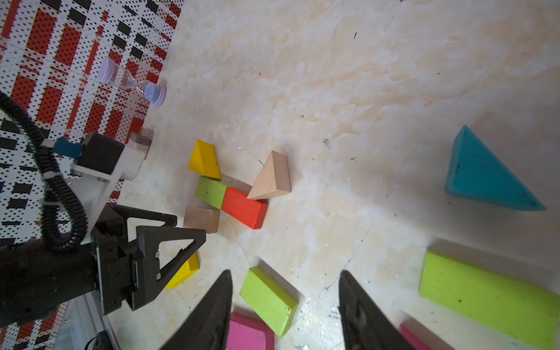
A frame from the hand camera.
Operator: Cropping in from just one edge, from which edge, bottom or top, would the lime block near x=267, y=299 survive longer than the teal wedge near x=484, y=176?
Robot: top
Operator: If the image is revealed gradually from the bottom up, which of the tan wedge near x=271, y=178 or the lime block near x=267, y=299 appears first?
Robot: the lime block
Operator: If I put my fingers on the right side of the teal wedge near x=484, y=176, from the camera's view, are they between the teal wedge near x=484, y=176 and the tan wedge near x=271, y=178?
Robot: no
Operator: In standard image coordinates, is the x value of the teal wedge near x=484, y=176 greater than half the image width?
Robot: yes
Operator: Suppose you list the objects from nearest to farthest relative to the camera. Is the teal wedge near x=484, y=176 listed earlier than the tan wedge near x=271, y=178?
Robot: yes
Operator: Assuming identical actual sizes, which would cover fewer pixels: the teal wedge near x=484, y=176 or the tan wedge near x=271, y=178?
Robot: the tan wedge
